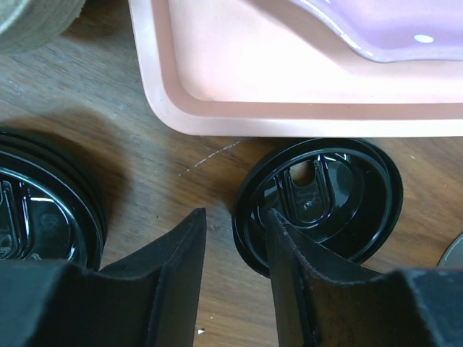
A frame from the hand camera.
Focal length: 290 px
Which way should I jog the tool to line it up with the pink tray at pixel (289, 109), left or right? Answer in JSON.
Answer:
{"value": "right"}
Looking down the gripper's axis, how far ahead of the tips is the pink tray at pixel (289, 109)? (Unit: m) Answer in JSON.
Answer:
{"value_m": 0.015}
